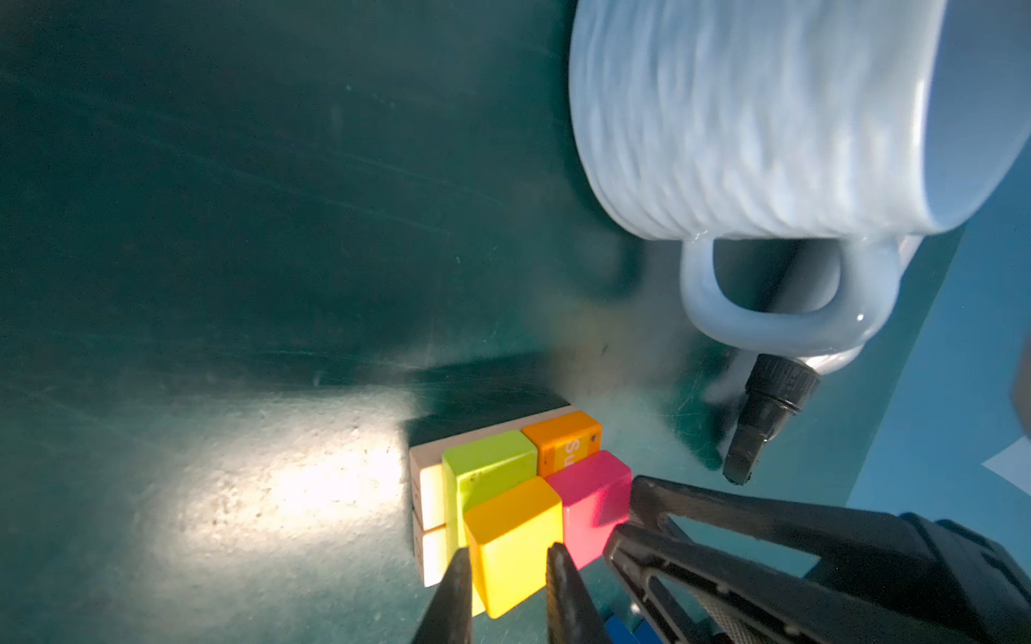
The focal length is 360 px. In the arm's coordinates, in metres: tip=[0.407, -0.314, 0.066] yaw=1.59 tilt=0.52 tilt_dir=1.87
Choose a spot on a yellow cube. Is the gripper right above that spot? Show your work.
Yellow cube: at (509, 523)
Spot straight below the gripper: (464, 501)
Gap right in the picture ≈ 0.010 m
Gap up in the picture ≈ -0.004 m
Picture right, in the arm's axes = (cos(yaw), sin(yaw)) = (cos(1.59), sin(1.59)) = (-0.019, 1.000)
Picture up, in the arm's axes = (-sin(yaw), cos(yaw)) = (-1.000, -0.019)
Move = gap right · picture right + gap up · picture up = 0.010 · (-0.019, 1.000) + (-0.004) · (-1.000, -0.019) = (0.004, 0.010) m
Goal = tip + move = (0.407, -0.314) + (0.004, 0.010) = (0.411, -0.304) m
Length of the move = √(0.004² + 0.010²) = 0.011 m
Lined up (within 0.02 m)? 0.011 < 0.02, so yes
